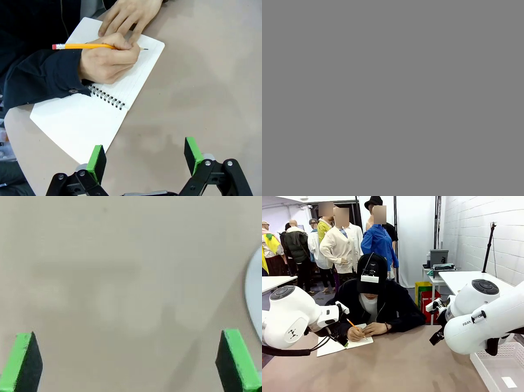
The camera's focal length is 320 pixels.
The spot at pixel 52,258 sits 10 inches from the camera.
The estimated depth of the spot at pixel 257,312 from the camera is 10 inches.
In camera coordinates, the spot at pixel 121,319 has a depth of 10 inches.
The segment joining the spot at pixel 121,319 and the spot at pixel 191,246 has a length of 3 inches.
